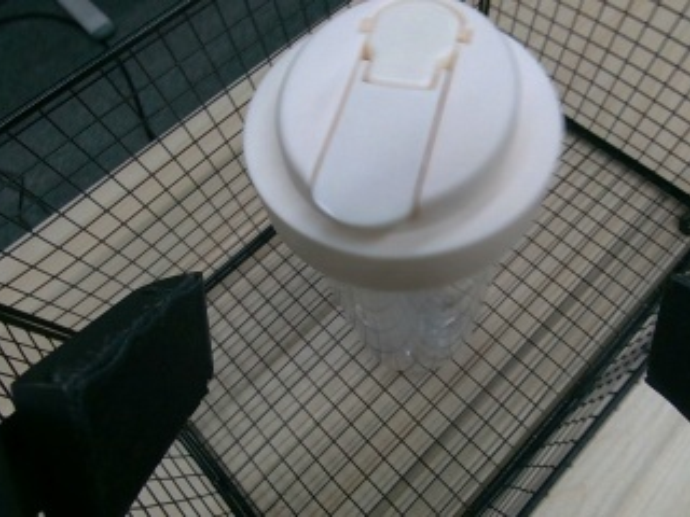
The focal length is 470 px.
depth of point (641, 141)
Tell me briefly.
The camera is 30.8 cm from point (641, 141).
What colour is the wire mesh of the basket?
The wire mesh is black.
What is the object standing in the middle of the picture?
A cup with a lid
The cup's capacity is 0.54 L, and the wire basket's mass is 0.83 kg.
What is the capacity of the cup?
0.54 L
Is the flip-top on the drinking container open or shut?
Shut
